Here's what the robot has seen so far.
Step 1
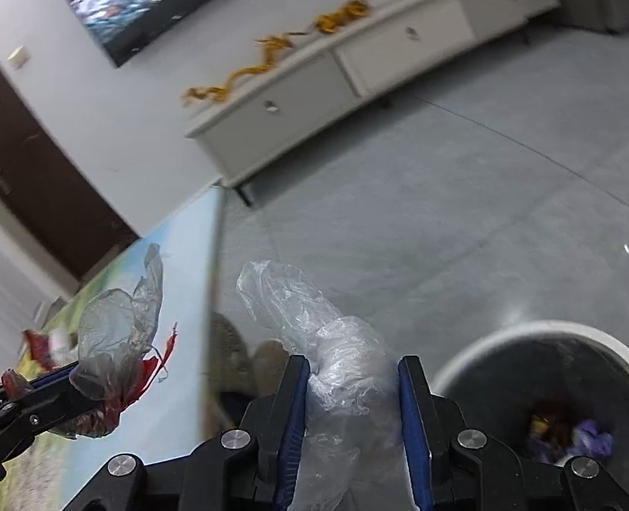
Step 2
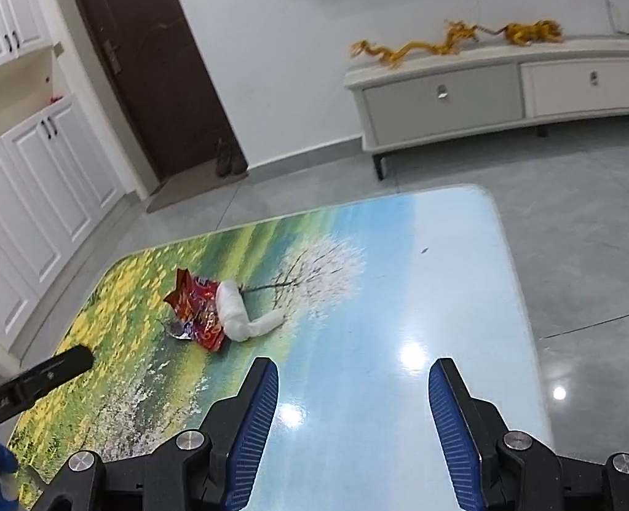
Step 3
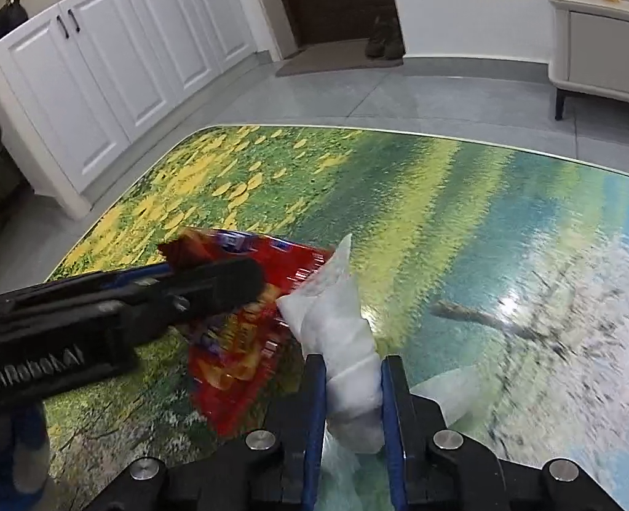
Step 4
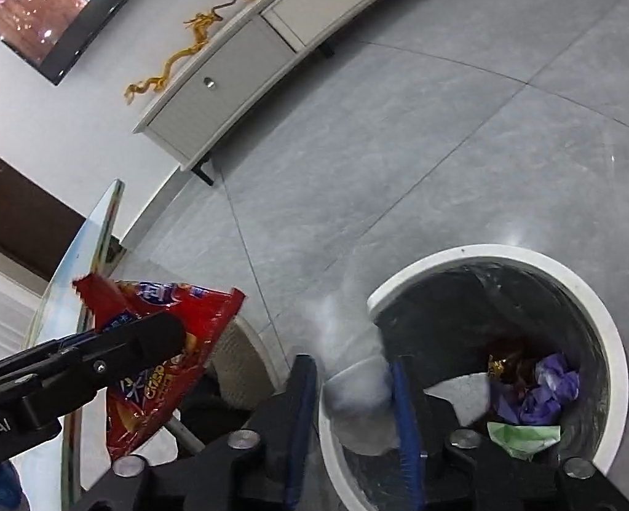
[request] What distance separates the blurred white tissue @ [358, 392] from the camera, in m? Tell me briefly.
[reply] The depth is 0.11 metres.
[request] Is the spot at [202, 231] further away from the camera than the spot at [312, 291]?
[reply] yes
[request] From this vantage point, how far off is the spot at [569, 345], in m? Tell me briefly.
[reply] Looks like 0.28 metres.
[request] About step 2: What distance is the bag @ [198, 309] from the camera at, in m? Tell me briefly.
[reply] The bag @ [198, 309] sits about 0.34 metres away.
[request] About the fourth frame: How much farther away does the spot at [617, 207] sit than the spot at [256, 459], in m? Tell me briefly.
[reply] Approximately 0.37 metres.
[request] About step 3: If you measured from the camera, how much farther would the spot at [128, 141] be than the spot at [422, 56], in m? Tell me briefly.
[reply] Close to 0.31 metres.
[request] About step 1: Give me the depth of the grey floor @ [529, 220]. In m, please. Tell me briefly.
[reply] Its depth is about 0.75 metres.
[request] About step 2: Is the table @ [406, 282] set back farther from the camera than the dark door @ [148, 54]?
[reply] no
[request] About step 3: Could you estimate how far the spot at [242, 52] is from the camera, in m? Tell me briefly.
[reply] Approximately 2.13 metres.
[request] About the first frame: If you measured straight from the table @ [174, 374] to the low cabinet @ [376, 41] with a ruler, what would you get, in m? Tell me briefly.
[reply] 1.42 metres
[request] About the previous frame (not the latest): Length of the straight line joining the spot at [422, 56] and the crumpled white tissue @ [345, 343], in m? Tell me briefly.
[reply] roughly 1.55 metres
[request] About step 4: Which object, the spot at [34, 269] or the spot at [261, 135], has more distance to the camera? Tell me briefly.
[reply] The spot at [34, 269] is more distant.
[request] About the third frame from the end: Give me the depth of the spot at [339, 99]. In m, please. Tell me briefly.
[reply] 1.56 metres.
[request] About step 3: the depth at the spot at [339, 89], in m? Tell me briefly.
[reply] 1.54 metres or so.
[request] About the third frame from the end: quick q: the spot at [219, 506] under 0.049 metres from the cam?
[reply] no
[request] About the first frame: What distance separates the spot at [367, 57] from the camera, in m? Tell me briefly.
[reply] It's 1.33 metres away.
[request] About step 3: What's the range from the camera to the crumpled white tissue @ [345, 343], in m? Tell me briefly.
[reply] I'd estimate 0.12 metres.
